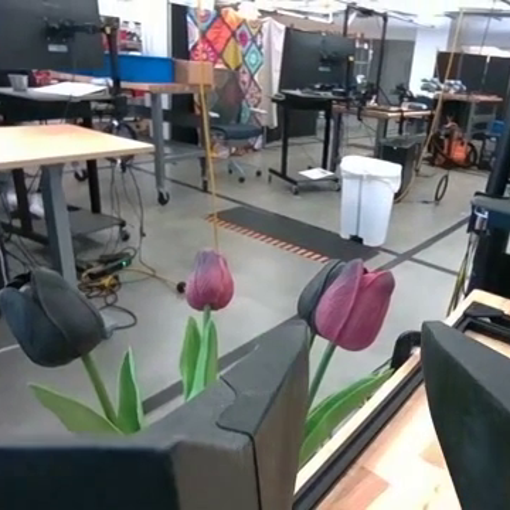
1. In this image, is the maroon heads near (350, 301) less than 3.3 inches from the tips of the fingers? (Y/N)
N.
